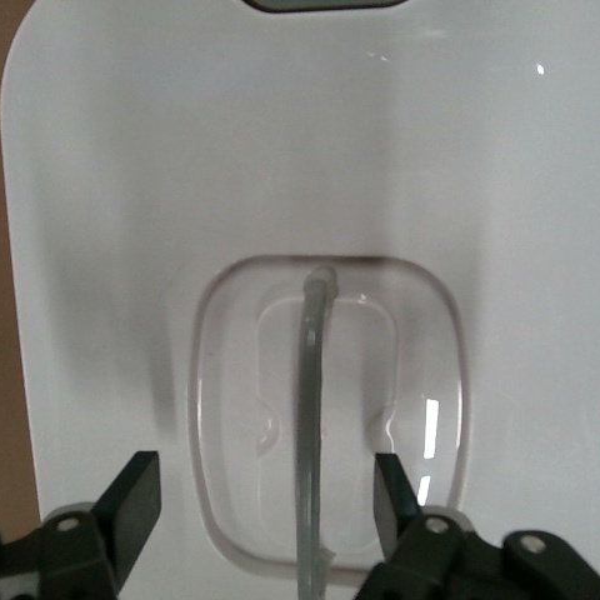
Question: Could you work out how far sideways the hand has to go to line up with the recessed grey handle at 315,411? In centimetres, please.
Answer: Right by 2 cm

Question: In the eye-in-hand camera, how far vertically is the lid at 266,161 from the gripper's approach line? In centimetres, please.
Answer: Up by 11 cm

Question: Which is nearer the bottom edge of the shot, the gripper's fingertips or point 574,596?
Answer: Point 574,596

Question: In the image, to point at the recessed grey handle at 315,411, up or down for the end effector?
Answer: Up

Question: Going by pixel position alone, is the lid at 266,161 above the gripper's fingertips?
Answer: Yes

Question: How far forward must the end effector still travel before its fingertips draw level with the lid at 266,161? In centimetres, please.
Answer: Roughly 2 cm

